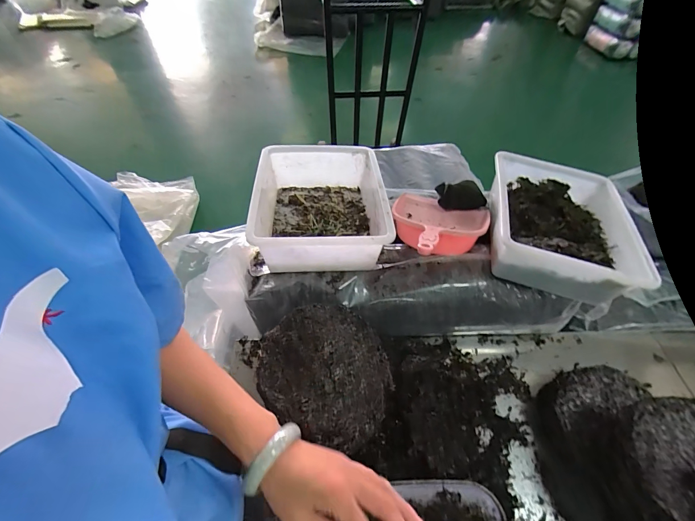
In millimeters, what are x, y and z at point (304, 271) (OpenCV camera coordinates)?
(-87, 22, 694)

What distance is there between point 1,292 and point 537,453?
79.9cm

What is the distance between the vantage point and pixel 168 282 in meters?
0.33

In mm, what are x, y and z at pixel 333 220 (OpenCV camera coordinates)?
(-32, -94, 799)

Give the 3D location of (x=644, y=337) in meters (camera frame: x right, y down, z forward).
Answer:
(0.694, 0.180, 0.786)

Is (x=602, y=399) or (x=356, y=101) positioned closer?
(x=602, y=399)

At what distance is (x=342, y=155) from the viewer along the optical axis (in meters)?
0.85

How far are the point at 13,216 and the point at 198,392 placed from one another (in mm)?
230

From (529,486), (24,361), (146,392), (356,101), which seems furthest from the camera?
(356,101)

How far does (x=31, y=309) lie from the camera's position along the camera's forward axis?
0.624 ft

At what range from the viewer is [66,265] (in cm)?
20.1

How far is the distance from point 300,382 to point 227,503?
0.563ft

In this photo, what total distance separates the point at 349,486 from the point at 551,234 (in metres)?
0.65

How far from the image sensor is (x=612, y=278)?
603mm

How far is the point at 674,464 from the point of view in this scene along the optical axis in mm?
488

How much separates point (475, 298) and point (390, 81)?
71.78 inches

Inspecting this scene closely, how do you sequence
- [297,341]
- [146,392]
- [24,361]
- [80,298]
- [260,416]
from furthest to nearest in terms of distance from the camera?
[297,341]
[260,416]
[146,392]
[80,298]
[24,361]

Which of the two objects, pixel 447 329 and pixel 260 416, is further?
pixel 447 329

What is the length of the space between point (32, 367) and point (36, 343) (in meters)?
0.01

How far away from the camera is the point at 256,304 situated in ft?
2.27

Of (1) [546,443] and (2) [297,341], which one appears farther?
(1) [546,443]

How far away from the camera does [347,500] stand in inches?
11.52

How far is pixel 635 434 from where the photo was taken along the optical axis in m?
0.51
